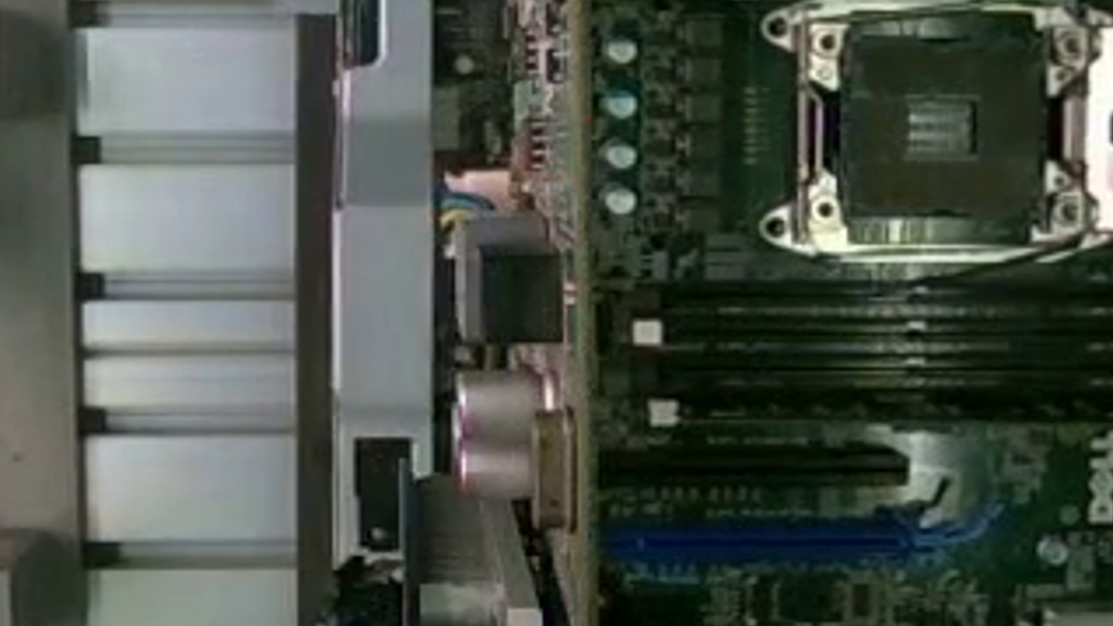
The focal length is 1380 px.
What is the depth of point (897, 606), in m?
0.390
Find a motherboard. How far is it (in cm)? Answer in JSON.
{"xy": [978, 190], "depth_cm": 38.5}
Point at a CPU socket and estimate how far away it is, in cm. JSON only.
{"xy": [939, 103], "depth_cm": 38.4}
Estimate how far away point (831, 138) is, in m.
0.384
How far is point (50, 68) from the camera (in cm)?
39.5
